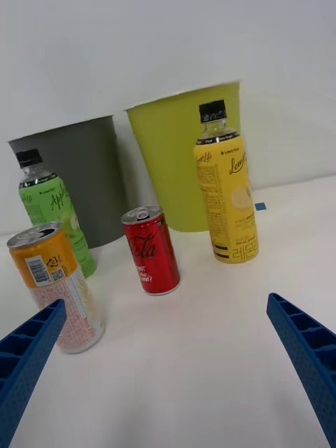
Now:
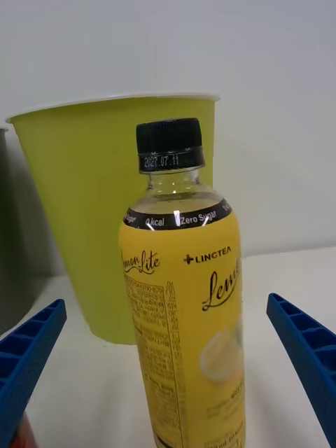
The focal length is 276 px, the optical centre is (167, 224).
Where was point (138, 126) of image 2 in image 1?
[199, 105]
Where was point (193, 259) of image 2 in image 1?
[224, 152]
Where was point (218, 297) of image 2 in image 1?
[235, 168]
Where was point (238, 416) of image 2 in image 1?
[251, 230]
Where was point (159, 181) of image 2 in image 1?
[209, 126]
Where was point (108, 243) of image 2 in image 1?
[183, 170]
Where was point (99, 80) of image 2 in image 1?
[164, 75]
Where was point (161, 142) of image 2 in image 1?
[209, 110]
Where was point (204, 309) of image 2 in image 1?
[229, 173]
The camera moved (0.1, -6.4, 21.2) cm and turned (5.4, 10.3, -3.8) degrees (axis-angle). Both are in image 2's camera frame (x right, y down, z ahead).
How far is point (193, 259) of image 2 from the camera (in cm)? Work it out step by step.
In image 1: (224, 152)
Lens distortion: small
Without the rotation = (224, 152) rotated by (-5.4, -10.3, 3.8) degrees = (177, 183)
Shift in y = 183 - 259 = -76 px
Pixels from centre = 183 - 224 = -41 px
Depth = (focal length * move down - pixels from centre * move ahead) / shift = (276 * (-6.4) - (-41) * 21.2) / (-76) = (-1766.4 - (-869.2)) / (-76) = -897.2 / (-76) = 11.8 cm
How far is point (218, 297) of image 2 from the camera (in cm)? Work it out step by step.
In image 1: (235, 168)
Lens distortion: small
Without the rotation = (235, 168) rotated by (-5.4, -10.3, 3.8) degrees = (186, 199)
Shift in y = 199 - 297 = -98 px
Pixels from centre = 199 - 224 = -25 px
Depth = (focal length * move down - pixels from centre * move ahead) / shift = (276 * (-6.4) - (-25) * 21.2) / (-98) = (-1766.4 - (-530)) / (-98) = -1236.4 / (-98) = 12.6 cm
